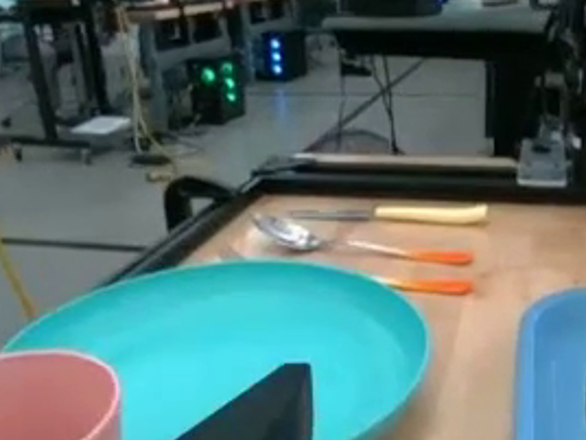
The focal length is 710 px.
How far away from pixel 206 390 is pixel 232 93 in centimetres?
534.9

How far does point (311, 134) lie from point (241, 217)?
4.28m

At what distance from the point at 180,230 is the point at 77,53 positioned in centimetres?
513.2

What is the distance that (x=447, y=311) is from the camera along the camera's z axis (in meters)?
0.51

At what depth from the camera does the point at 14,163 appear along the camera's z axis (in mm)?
5070

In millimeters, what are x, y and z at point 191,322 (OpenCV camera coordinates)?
(-70, 73, 505)

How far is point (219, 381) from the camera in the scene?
17.51 inches

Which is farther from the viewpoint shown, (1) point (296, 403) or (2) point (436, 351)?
(2) point (436, 351)

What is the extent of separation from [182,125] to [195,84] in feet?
1.10

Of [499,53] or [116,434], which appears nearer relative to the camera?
[116,434]

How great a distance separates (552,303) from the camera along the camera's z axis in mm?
458

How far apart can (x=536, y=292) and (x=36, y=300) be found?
2647 millimetres

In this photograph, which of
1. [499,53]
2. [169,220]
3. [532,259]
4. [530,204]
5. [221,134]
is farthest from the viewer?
[221,134]

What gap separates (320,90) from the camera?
616.6 centimetres

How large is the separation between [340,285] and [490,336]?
0.364 feet

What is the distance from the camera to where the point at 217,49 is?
5669 millimetres

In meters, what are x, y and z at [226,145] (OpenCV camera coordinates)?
(-0.434, -0.494, 4.904)

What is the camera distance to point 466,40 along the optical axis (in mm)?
1182

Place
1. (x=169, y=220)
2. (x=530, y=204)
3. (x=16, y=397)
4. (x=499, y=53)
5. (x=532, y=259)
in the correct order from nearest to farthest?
(x=16, y=397) → (x=532, y=259) → (x=530, y=204) → (x=169, y=220) → (x=499, y=53)

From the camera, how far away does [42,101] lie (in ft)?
17.15

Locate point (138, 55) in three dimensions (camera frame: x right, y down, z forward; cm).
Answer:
(-110.4, -118.8, 540.3)

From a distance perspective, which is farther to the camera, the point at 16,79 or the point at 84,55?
the point at 16,79

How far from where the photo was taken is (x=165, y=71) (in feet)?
18.21
